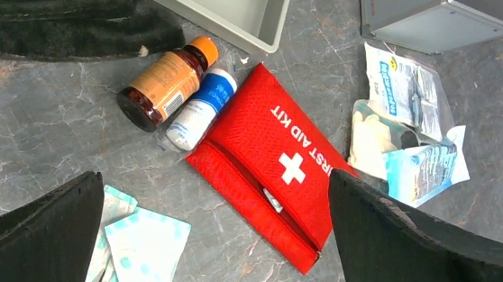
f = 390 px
Q: How far does the hand need to go straight ahead to be even with the red pouch @ 272,167? Answer in a sentence.
A: Along the tool axis, the red pouch @ 272,167 sits beyond the tool tip by 13.6 centimeters.
Q: What's the left-right separation from the fingertips to the red pouch @ 272,167? Answer in a sentence.
A: The arm's lateral step to align the jaws with the red pouch @ 272,167 is 5.7 centimeters to the right.
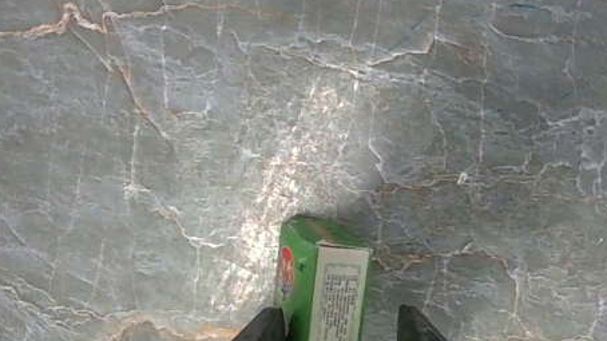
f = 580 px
Q: What's the left-right separation from the fingertips to the small green medicine box @ 325,328? Answer in a sentence.
A: The arm's lateral step to align the jaws with the small green medicine box @ 325,328 is 0.3 centimeters to the left.
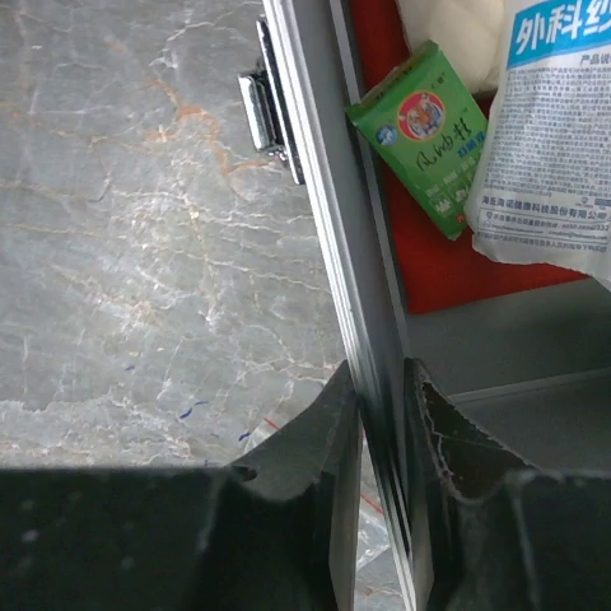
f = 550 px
Q: What's the left-right separation from the fingertips to the small green carton @ 430,134? Answer in a sentence.
A: The arm's lateral step to align the jaws with the small green carton @ 430,134 is 1.5 centimeters to the right.
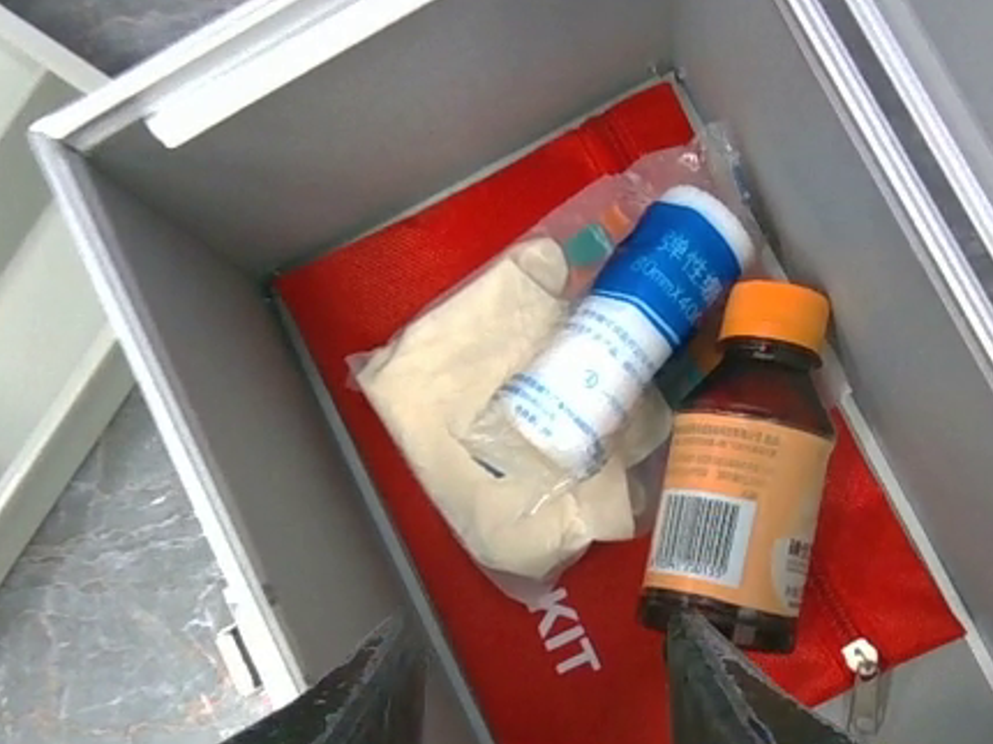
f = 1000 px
Q: What's the left-right separation from the fingertips to the open grey metal kit case @ 273,451? Answer in a sentence.
A: The arm's lateral step to align the jaws with the open grey metal kit case @ 273,451 is 6.9 centimeters to the left.
